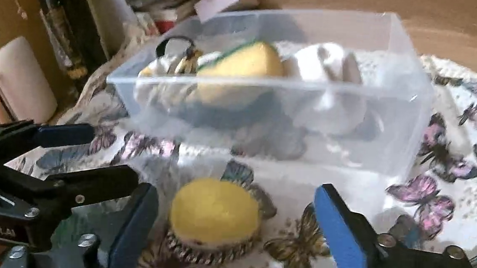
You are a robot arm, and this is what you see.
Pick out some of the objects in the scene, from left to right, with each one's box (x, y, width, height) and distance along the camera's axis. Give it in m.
clear plastic bin: [108, 10, 325, 176], 0.147 m
yellow sponge: [196, 41, 89, 67], 0.168 m

